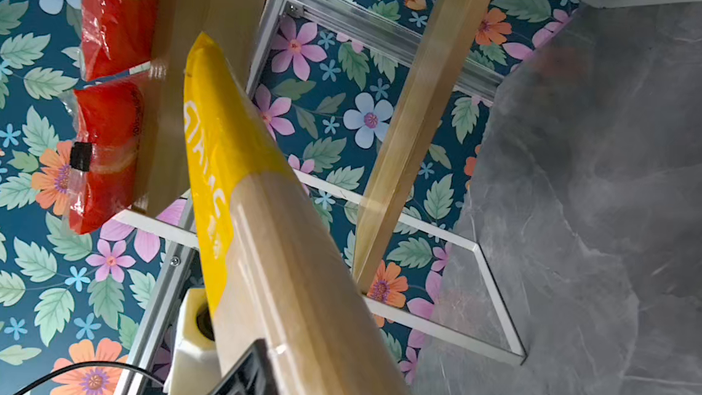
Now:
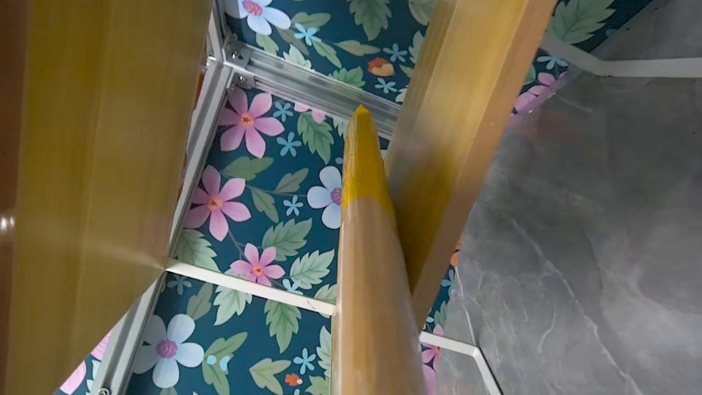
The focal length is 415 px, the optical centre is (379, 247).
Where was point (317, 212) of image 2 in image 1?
[351, 133]
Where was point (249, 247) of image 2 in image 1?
[292, 157]
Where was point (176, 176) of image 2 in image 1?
[244, 75]
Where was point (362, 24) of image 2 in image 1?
out of view
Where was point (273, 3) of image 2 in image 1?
out of view
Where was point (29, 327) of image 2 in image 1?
[163, 144]
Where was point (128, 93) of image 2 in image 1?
out of view
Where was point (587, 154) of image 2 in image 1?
[578, 75]
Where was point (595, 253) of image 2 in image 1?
[570, 152]
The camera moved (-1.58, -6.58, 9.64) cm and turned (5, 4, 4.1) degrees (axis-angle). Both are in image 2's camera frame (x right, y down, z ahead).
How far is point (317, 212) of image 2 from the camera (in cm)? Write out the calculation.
In image 1: (351, 133)
Lens distortion: small, but non-square pixels can throw off triangulation
Estimated depth ≈ 61.5 cm
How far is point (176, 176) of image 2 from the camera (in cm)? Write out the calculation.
In image 1: (244, 75)
Lens distortion: small, but non-square pixels can throw off triangulation
Estimated depth ≈ 34.2 cm
